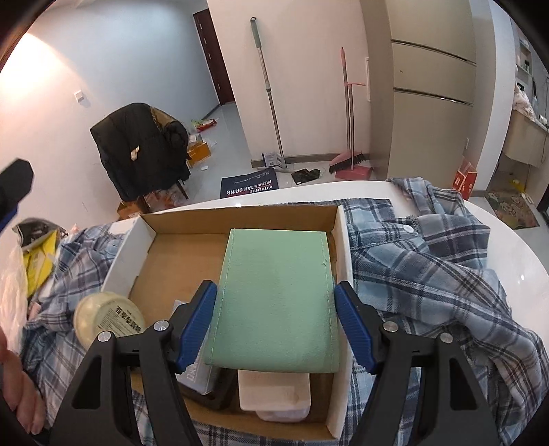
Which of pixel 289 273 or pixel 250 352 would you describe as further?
pixel 289 273

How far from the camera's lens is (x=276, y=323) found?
102 millimetres

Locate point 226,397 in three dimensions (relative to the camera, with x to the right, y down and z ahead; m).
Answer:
(-0.034, 0.123, 0.115)

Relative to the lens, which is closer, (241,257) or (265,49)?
(241,257)

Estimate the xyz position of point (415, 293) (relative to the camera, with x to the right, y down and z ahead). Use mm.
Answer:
(107, 49, 129)

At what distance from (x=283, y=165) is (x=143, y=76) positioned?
6.705ft

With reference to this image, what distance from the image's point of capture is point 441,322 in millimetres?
114

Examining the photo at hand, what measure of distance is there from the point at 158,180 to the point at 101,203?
2.514 ft

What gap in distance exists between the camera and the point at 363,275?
17.0cm

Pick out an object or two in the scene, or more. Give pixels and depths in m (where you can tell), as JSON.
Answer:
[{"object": "open cardboard box", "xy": [151, 237], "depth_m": 0.244}, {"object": "tin", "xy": [108, 323], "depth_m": 0.124}, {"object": "green case", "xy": [276, 295], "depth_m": 0.112}, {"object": "white plug block", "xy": [275, 395], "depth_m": 0.098}, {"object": "plaid cloth", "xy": [429, 274], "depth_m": 0.132}, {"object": "round white table", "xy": [498, 233]}]

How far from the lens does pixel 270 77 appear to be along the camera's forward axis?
1.109m

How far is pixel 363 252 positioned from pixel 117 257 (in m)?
0.259

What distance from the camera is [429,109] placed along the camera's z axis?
2.290ft

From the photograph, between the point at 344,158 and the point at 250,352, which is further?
the point at 344,158

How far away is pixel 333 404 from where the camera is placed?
10.0cm

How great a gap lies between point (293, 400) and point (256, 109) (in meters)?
1.537

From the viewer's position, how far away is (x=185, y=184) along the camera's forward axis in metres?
1.759

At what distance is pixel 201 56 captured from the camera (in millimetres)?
2690
